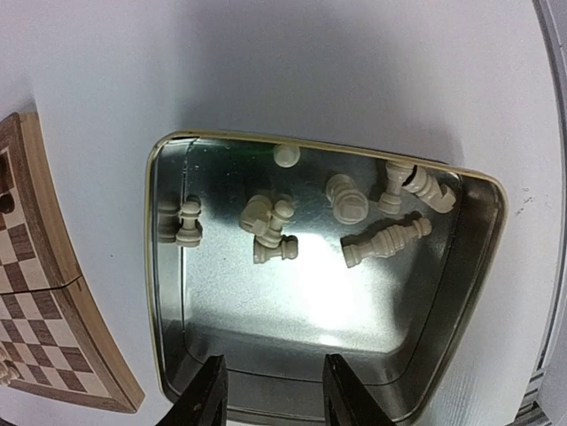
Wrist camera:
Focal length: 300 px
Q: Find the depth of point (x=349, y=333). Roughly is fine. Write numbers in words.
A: twenty-one centimetres
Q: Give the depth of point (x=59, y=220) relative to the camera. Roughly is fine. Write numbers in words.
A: twenty centimetres
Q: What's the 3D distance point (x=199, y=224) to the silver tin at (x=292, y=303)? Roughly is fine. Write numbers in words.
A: eight centimetres
